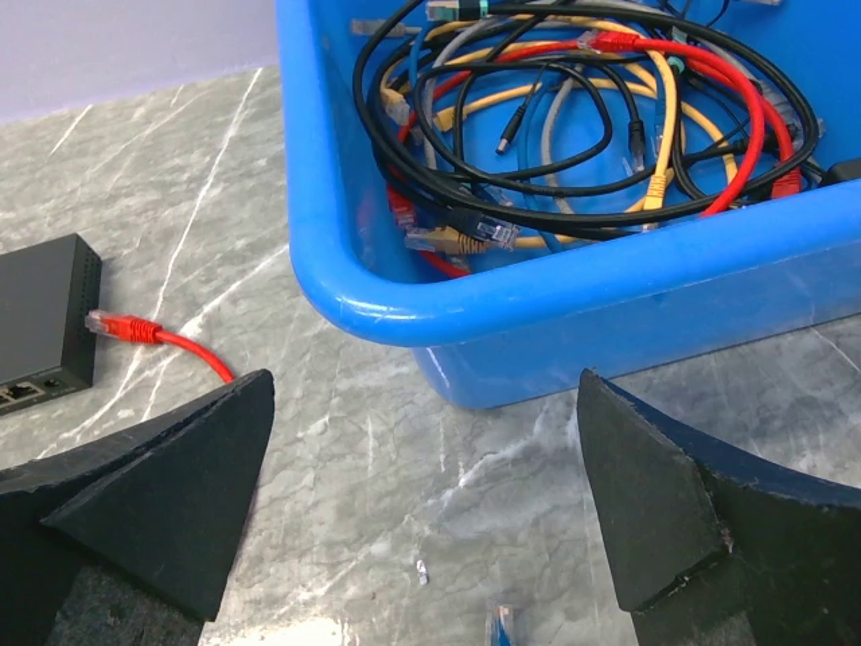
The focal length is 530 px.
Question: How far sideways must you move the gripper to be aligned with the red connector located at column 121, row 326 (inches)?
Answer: Estimate: 7 in to the left.

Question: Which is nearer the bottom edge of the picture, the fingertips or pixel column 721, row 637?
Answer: Pixel column 721, row 637 is closer to the bottom edge than the fingertips.

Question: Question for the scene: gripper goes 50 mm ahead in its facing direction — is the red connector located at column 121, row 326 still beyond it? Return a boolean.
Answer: True

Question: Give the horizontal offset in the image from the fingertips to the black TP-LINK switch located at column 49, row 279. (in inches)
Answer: 9 in to the left.

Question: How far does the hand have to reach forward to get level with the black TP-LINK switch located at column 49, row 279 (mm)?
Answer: Close to 128 mm.

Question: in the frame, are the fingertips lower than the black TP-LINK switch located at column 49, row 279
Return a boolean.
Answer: True.

